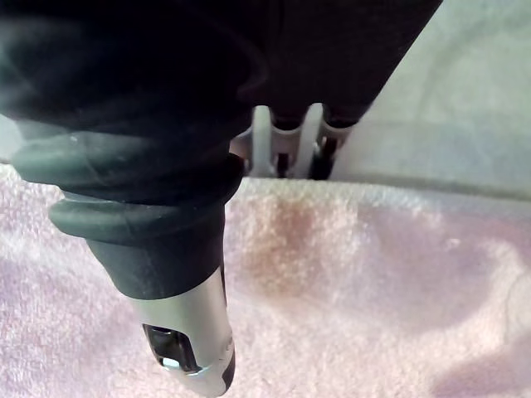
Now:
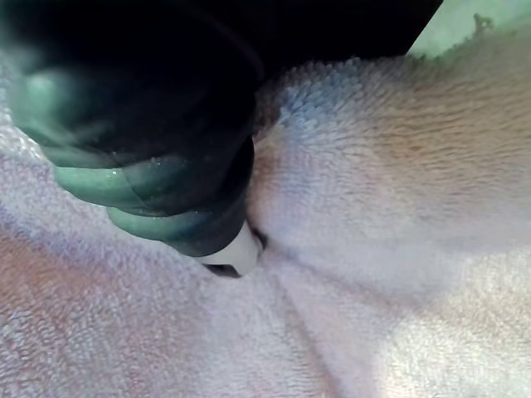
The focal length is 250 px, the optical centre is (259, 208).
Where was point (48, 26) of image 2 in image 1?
on the gripper
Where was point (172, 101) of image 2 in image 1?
on the gripper
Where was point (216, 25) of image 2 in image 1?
on the gripper
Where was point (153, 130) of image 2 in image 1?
on the gripper
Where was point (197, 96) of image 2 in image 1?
on the gripper
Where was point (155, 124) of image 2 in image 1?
on the gripper
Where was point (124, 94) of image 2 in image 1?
on the gripper
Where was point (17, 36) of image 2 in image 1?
on the gripper
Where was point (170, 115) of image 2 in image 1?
on the gripper
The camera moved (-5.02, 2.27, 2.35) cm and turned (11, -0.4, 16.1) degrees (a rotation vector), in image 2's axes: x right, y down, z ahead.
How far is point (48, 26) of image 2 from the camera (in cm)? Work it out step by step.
Same point in image 1: it moves with the camera, so can't triangulate
Depth by eye ~ 4.4 cm
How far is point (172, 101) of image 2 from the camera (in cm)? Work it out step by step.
Same point in image 1: it moves with the camera, so can't triangulate
Depth by eye ~ 5.2 cm
